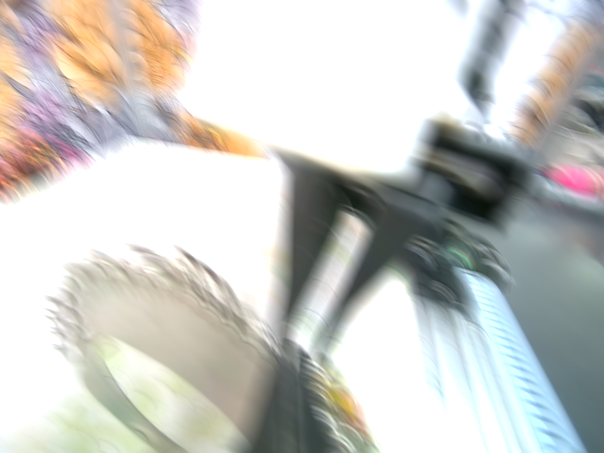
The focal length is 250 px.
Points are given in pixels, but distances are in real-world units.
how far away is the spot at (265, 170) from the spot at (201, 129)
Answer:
Roughly 27.5 cm.
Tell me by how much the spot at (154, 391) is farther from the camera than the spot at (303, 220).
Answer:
Roughly 12.9 cm.
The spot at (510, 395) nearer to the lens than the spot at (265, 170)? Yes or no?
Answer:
Yes.
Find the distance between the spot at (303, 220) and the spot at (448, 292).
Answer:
Roughly 32.5 cm.
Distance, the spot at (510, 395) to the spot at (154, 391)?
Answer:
Roughly 34.7 cm.
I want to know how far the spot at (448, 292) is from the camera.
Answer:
Roughly 35.2 cm.
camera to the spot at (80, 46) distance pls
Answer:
Roughly 54.6 cm.
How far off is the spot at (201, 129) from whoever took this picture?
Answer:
Roughly 73.3 cm.
